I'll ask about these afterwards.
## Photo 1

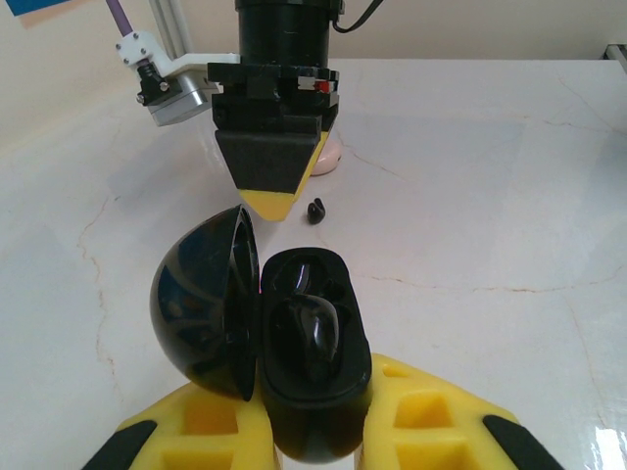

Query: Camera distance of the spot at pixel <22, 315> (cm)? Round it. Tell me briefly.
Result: About 27 centimetres from the camera.
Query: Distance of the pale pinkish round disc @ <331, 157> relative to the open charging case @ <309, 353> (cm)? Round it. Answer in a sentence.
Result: I'd say 31 centimetres.
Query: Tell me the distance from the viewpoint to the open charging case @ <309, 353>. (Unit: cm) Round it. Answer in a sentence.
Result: I'd estimate 7 centimetres.
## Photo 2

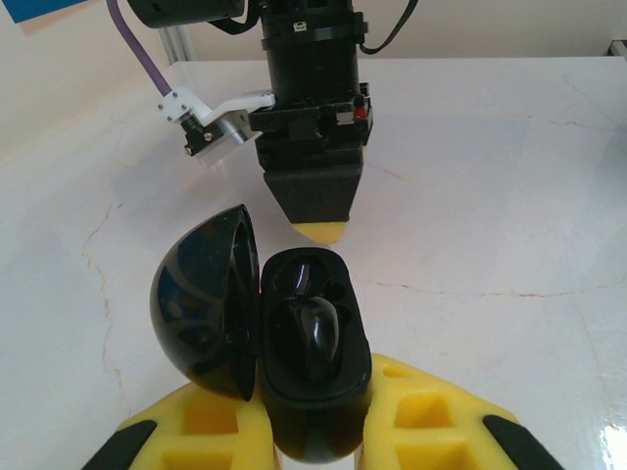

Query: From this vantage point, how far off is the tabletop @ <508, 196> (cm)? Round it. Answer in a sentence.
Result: I'd estimate 31 centimetres.
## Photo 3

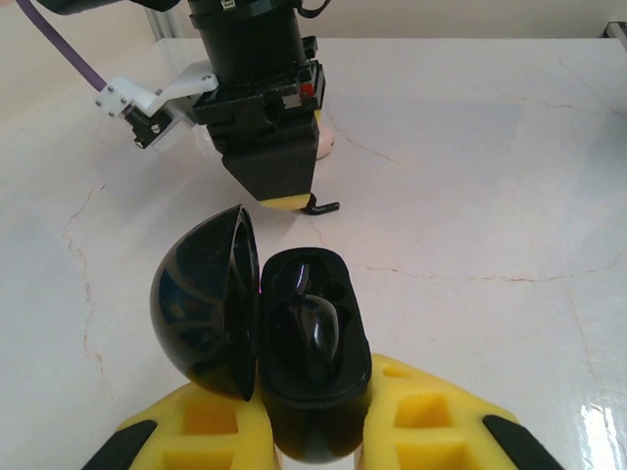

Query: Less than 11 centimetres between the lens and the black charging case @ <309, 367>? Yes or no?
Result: yes
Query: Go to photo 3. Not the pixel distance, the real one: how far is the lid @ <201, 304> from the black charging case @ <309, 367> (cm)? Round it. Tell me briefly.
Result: Approximately 2 centimetres.
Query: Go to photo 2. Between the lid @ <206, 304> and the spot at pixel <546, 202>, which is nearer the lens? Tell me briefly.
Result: the lid @ <206, 304>
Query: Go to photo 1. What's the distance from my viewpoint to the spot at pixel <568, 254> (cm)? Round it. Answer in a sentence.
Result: The spot at pixel <568, 254> sits about 26 centimetres away.
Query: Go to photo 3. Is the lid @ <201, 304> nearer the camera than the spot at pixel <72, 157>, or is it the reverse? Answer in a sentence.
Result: The lid @ <201, 304> is in front.
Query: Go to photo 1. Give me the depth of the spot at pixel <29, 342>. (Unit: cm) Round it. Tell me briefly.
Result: Somewhere near 25 centimetres.
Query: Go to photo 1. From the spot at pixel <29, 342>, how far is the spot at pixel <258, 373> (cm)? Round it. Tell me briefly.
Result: Around 25 centimetres.
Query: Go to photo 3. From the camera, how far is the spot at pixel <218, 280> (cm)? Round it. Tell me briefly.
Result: Approximately 7 centimetres.
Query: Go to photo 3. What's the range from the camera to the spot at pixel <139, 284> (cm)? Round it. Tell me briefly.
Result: Depth: 27 centimetres.
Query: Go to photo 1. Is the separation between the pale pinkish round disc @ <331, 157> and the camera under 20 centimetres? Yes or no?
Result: no
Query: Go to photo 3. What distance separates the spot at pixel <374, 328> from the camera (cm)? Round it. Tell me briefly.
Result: 22 centimetres or so.
